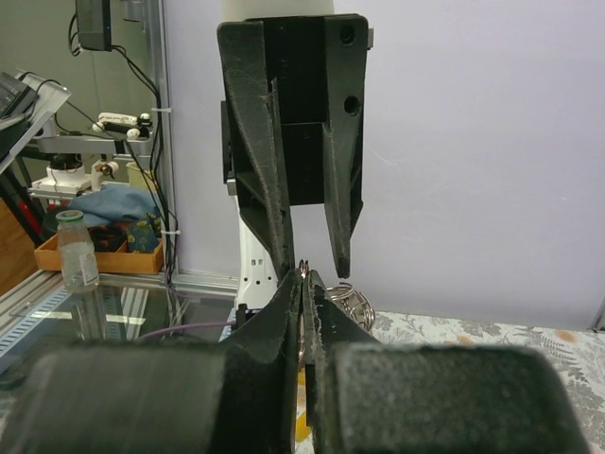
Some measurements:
> Could you tell me how long the bottle is in the real world in cm? Format: JSON
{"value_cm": 17.1}
> how far away is the bottle from the camera in this shot
[cm] Format: JSON
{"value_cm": 73.0}
